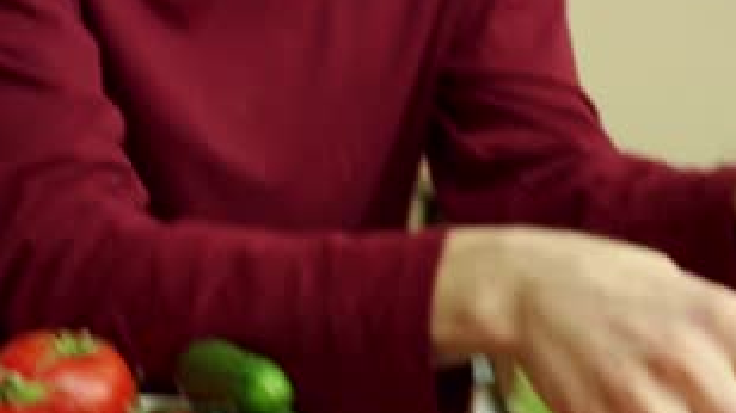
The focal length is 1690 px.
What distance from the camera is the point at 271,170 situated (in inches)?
47.1

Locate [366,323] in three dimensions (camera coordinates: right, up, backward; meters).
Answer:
(0.00, -0.06, -0.84)

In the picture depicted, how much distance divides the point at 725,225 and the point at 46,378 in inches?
16.7

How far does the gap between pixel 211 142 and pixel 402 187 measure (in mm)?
208

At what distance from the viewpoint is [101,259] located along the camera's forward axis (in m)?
0.91

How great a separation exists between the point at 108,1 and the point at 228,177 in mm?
151

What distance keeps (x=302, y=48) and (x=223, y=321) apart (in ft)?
1.24

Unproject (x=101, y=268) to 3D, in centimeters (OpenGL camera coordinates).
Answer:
(-14, -3, -90)

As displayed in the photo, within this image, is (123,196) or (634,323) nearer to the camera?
(634,323)

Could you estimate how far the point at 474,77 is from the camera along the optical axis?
1.26 metres

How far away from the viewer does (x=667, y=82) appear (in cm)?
220

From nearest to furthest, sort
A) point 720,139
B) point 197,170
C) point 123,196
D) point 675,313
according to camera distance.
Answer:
point 675,313, point 123,196, point 197,170, point 720,139

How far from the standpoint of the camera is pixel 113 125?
1.01m

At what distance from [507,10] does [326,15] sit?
144mm

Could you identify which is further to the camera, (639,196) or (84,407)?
(639,196)

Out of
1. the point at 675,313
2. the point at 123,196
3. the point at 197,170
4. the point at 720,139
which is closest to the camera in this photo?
the point at 675,313

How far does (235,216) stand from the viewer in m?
1.19

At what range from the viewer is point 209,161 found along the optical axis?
3.80 ft

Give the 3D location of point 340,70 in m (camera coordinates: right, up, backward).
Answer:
(-0.02, 0.10, -1.22)

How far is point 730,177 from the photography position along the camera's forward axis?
3.33ft

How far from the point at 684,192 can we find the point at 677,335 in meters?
0.32

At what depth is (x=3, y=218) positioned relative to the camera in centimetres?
95

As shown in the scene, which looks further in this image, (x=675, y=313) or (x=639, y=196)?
(x=639, y=196)
